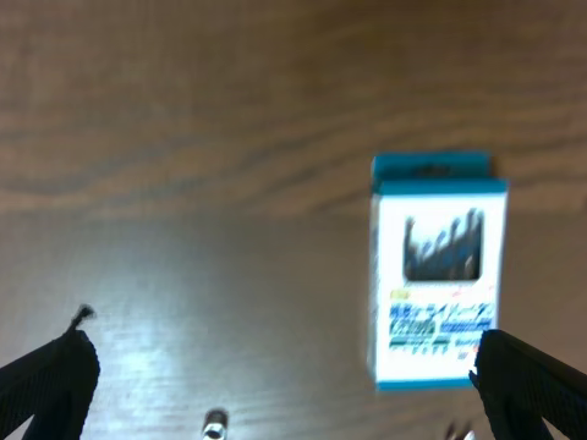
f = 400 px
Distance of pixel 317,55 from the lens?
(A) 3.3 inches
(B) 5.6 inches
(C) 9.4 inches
C
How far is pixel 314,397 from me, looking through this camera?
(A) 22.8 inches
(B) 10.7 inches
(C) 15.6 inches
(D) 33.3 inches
B
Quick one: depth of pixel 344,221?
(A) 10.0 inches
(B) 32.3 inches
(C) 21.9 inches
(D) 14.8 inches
A
